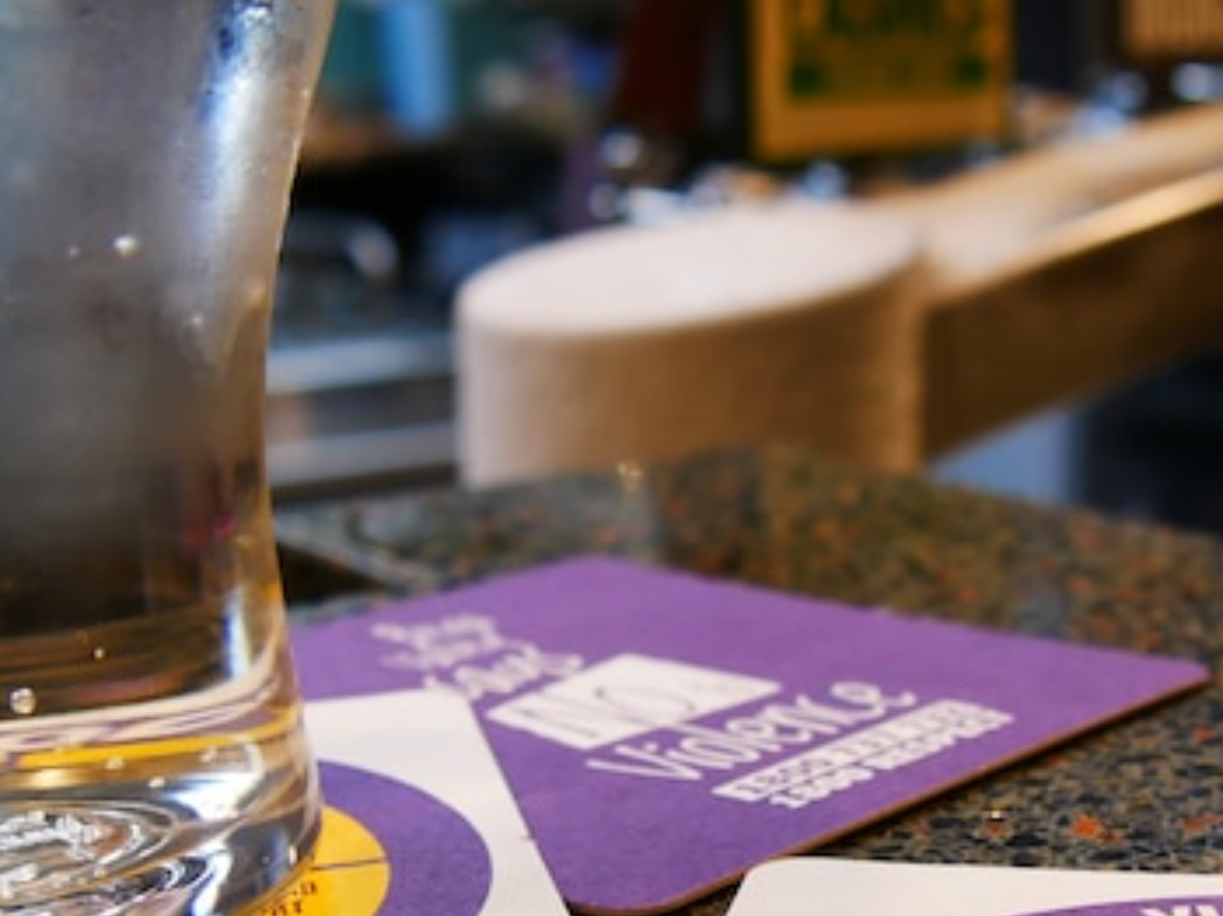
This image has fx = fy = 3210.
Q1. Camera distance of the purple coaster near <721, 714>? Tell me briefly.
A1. I'd estimate 360 mm.

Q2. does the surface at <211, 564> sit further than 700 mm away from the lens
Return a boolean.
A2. False

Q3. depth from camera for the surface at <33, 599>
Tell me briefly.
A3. Around 292 mm.

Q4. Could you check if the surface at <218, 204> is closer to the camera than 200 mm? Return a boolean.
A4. False

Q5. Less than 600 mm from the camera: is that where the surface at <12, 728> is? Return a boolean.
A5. True

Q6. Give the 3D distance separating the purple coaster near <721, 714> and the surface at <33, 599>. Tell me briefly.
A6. ~92 mm

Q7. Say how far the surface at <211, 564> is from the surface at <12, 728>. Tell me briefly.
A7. Just about 24 mm.

